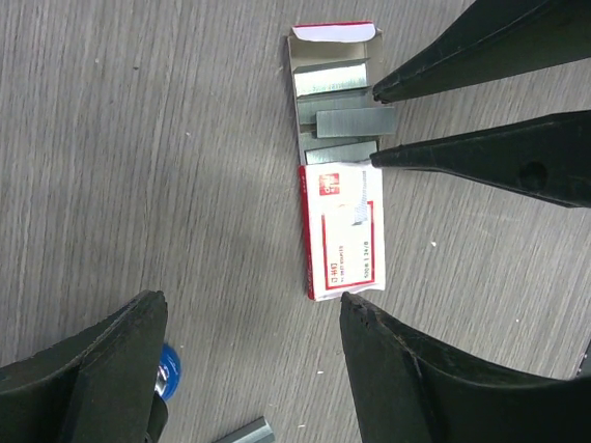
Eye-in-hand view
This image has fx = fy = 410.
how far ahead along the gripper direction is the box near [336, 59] 11.1 cm
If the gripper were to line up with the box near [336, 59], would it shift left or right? right
